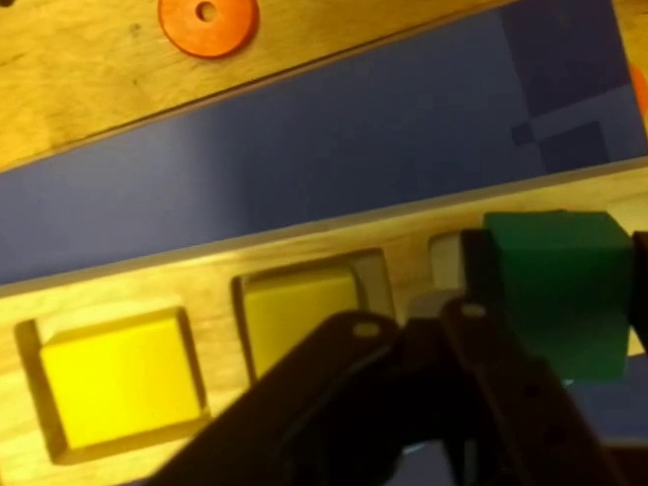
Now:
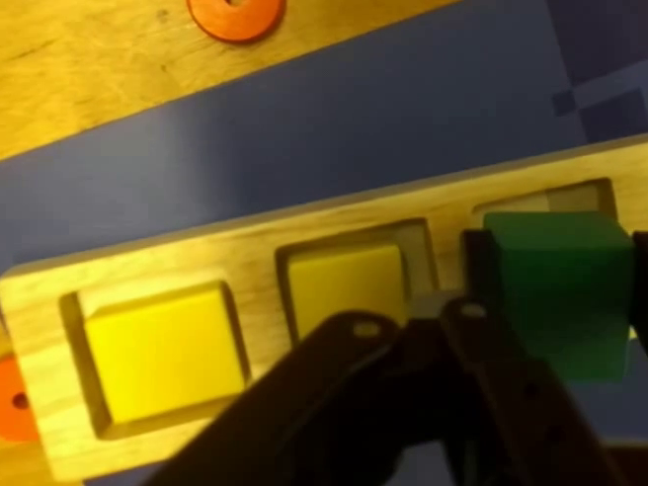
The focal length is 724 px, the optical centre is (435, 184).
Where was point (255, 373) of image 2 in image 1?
[212, 398]
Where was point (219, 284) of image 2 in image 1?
[176, 312]
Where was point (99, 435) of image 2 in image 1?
[54, 460]
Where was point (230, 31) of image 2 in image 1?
[202, 47]
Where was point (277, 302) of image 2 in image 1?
[232, 331]
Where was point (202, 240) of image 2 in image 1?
[159, 269]
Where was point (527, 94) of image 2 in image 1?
[487, 125]
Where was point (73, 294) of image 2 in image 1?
[29, 322]
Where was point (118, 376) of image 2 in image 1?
[73, 403]
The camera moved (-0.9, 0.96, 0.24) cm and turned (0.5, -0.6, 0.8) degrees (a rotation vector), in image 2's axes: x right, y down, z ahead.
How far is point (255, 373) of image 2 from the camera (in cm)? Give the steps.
Same point in image 1: (212, 398)
Lens distortion: small
Without the rotation = (212, 398) rotated by (-0.5, 0.6, -0.8) degrees = (223, 407)
Parallax in y = 407 - 373 = 34 px
Pixels from centre = 407 - 184 = 223 px
Depth = (focal length · move down - pixels from centre · move ahead) / parallax = (724 · 0.96 - 223 · 0.24) / 34 = (695.04 - 53.52) / 34 = 641.52 / 34 = 18.9 cm
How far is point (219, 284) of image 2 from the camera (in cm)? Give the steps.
Same point in image 1: (176, 312)
Lens distortion: small
Without the rotation = (176, 312) rotated by (-0.5, 0.6, -0.8) degrees = (186, 322)
Parallax in y = 322 - 284 = 38 px
Pixels from centre = 322 - 184 = 138 px
Depth = (focal length · move down - pixels from centre · move ahead) / parallax = (724 · 0.96 - 138 · 0.24) / 38 = (695.04 - 33.12) / 38 = 661.92 / 38 = 17.4 cm
